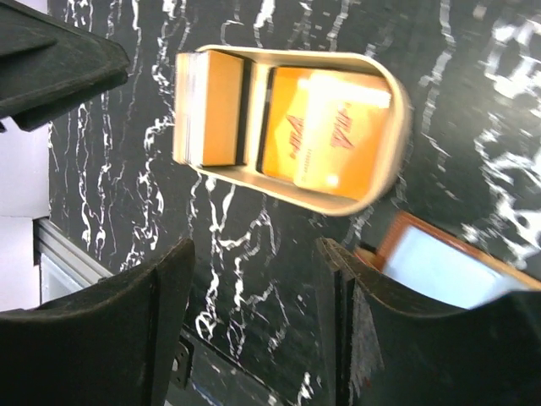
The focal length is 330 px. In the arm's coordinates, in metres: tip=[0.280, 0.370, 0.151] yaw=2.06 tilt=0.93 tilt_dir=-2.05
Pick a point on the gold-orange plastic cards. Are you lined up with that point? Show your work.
Gold-orange plastic cards: at (313, 139)
Where the gripper would land if lowered straight down: (336, 215)
Offset right in the image ≈ -0.030 m
Offset up in the image ≈ 0.050 m
Image right, in the arm's axes = (cos(yaw), sin(yaw)) = (cos(2.06), sin(2.06)) = (-0.470, 0.883)
Image up, in the arm's axes = (-sin(yaw), cos(yaw)) = (-0.883, -0.470)
Move = offset right × image right + offset up × image up = -0.030 × (-0.470, 0.883) + 0.050 × (-0.883, -0.470) = (-0.030, -0.050) m
New position = tip + move = (0.280, 0.370) + (-0.030, -0.050) = (0.250, 0.320) m
Distance to move = √((-0.030)² + (-0.050)²) = 0.058 m
Lined up (within 0.02 m)? 0.058 ≥ 0.02, so no
